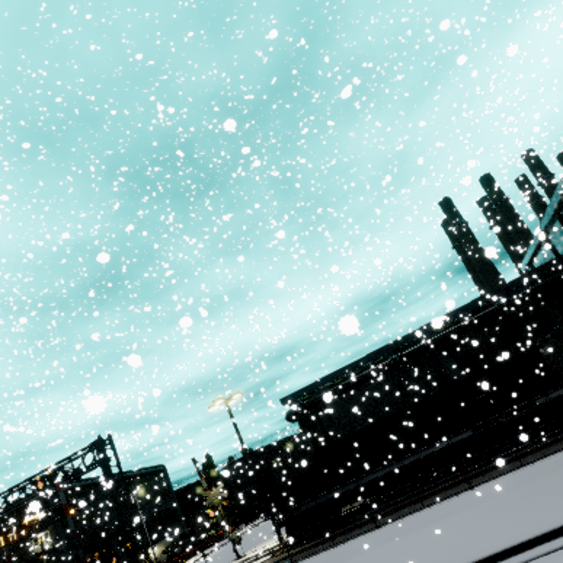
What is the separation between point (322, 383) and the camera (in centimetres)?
4282

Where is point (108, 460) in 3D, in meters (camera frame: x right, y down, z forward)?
(-8.66, 9.16, 22.79)

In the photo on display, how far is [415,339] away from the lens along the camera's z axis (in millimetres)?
41471

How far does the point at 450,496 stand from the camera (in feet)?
57.6

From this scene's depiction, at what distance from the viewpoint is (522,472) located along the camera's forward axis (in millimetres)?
16256

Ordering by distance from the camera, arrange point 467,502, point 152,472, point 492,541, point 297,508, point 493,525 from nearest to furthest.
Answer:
1. point 492,541
2. point 493,525
3. point 467,502
4. point 297,508
5. point 152,472

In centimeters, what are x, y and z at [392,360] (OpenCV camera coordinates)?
(993, 729, 4053)

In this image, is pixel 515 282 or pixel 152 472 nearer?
pixel 515 282

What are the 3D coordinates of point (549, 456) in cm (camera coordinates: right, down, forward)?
(1025, 675, 1669)

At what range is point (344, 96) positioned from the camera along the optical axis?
7.32 metres

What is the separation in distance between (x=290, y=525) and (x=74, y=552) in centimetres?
1081

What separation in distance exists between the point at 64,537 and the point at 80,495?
611 centimetres

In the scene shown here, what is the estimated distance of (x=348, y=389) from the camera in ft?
136

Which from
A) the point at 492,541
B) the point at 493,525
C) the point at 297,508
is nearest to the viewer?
the point at 492,541

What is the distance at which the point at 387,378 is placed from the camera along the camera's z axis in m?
41.8

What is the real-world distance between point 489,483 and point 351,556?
6.06m

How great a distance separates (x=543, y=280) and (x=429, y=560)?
35358mm

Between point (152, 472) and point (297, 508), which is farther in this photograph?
point (152, 472)

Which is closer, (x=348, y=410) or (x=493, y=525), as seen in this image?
(x=493, y=525)

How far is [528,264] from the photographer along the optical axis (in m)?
57.0

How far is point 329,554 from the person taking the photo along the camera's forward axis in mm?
17451

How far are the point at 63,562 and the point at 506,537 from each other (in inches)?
2272

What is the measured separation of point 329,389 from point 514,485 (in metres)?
27.5
